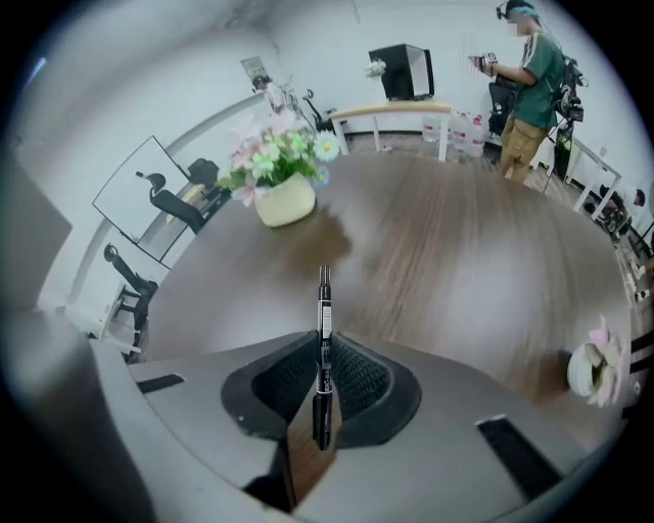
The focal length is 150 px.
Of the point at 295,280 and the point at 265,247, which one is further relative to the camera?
the point at 265,247

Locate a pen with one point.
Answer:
(324, 347)

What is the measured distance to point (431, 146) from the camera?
1.714 meters

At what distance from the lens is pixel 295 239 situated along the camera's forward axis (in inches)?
10.99

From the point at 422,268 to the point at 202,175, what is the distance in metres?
3.025

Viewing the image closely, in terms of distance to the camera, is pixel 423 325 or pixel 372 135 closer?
pixel 423 325

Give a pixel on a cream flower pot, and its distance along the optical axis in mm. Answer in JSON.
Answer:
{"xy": [283, 200], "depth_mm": 271}

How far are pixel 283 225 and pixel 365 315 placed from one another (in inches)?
9.52

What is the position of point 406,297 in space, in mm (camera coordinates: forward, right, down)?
(167, 93, 47)

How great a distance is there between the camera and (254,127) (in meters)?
0.165

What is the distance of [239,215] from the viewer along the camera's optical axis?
0.429m

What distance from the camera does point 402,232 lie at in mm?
216

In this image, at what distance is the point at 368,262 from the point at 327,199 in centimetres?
17.9

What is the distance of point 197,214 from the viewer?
135.7 cm

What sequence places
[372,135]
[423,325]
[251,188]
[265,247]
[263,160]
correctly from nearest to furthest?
[423,325]
[263,160]
[251,188]
[265,247]
[372,135]

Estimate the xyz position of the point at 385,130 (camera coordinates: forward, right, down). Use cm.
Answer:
(226.9, 108.3, -236.5)

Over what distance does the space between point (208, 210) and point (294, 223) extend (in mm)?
1333

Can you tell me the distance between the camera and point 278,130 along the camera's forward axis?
181mm

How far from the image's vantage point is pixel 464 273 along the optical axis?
0.155 m
